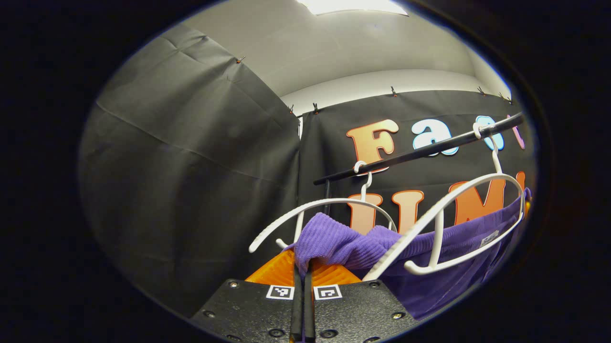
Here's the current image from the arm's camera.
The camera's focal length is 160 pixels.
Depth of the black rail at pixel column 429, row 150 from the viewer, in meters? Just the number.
0.177
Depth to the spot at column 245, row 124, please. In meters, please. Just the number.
0.600
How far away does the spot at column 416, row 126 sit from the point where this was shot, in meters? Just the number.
0.555
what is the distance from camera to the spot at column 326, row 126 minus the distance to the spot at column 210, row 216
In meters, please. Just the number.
0.499
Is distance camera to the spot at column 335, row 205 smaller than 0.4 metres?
no
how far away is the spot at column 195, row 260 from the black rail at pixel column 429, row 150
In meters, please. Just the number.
0.648
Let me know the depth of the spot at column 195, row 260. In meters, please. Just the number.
0.304
